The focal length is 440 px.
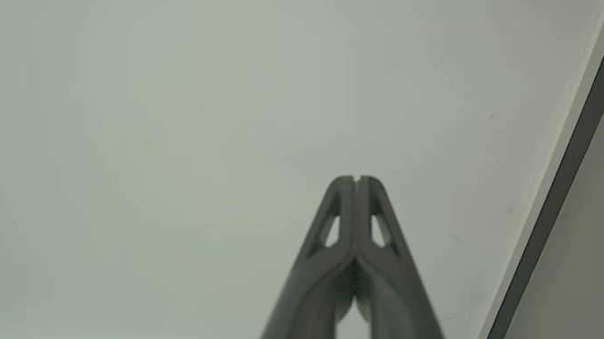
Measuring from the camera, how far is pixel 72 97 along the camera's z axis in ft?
2.38

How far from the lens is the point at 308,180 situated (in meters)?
0.80

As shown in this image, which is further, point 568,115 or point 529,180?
point 529,180

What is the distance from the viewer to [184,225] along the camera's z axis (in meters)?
0.87

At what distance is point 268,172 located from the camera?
2.593 ft

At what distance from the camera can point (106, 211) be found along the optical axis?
854 mm

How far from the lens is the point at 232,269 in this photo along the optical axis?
930mm

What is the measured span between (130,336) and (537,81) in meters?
1.01

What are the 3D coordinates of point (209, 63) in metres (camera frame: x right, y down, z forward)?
(-0.140, -0.161, 0.684)

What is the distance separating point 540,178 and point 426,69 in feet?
1.06

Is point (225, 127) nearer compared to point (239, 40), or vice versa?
point (239, 40)

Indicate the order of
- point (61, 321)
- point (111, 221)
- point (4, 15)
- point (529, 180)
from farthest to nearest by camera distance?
point (61, 321)
point (111, 221)
point (529, 180)
point (4, 15)

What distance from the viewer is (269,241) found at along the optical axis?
2.902ft

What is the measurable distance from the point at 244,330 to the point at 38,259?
44.3 cm

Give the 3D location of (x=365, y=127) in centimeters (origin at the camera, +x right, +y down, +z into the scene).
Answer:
(10.5, -7.2, 73.0)

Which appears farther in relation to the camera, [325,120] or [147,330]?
[147,330]

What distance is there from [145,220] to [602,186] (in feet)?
2.70

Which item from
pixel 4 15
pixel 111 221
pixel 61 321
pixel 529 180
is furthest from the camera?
pixel 61 321

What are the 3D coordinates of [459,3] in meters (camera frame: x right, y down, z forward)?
(0.227, -0.244, 0.607)

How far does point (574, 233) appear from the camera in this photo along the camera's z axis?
75.3 cm

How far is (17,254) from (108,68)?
18.33 inches

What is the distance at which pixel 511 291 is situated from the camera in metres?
0.93

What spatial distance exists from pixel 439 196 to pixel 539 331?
379mm
